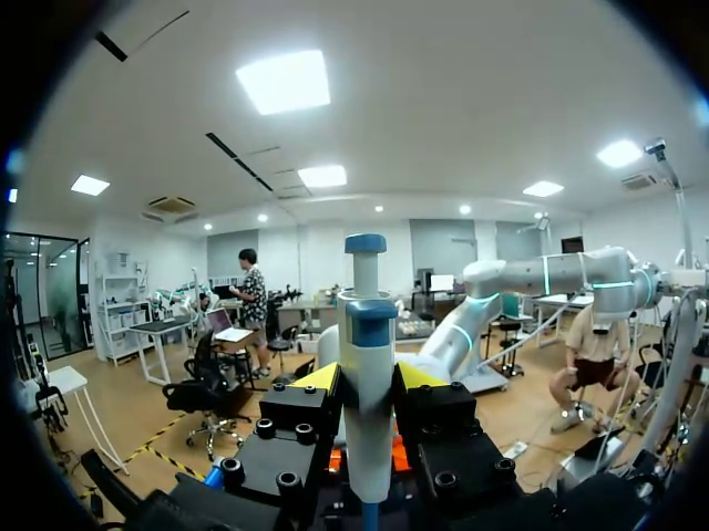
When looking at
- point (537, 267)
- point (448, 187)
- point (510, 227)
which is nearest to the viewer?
point (537, 267)

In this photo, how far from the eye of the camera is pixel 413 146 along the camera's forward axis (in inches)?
90.85

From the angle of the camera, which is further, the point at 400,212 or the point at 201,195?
the point at 400,212

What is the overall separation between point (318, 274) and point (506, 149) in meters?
4.356

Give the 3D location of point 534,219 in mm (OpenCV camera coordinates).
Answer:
(4570, -1554, 5051)

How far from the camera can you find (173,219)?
3401mm

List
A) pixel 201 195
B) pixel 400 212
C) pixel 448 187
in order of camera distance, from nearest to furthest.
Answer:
pixel 201 195
pixel 448 187
pixel 400 212

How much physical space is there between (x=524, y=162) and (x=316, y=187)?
10.110 ft

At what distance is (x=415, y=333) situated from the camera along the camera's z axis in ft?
6.034

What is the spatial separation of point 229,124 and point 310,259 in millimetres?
3834

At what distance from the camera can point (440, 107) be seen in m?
1.568

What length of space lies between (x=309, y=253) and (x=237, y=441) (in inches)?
170.00

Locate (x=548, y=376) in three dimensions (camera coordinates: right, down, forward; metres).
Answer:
(2.153, 1.179, 1.955)

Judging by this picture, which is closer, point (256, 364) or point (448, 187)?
point (256, 364)

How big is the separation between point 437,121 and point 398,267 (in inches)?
148.80

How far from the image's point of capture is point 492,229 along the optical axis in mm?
5489

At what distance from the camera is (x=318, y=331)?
3867 millimetres

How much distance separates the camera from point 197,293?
7.830ft

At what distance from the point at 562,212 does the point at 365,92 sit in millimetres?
5150

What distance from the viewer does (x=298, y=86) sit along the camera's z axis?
1172mm

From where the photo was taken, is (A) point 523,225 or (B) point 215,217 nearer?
(B) point 215,217

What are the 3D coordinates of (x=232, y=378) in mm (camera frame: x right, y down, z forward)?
(-1519, 1162, 2177)

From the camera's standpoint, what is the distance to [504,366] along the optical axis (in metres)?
2.419
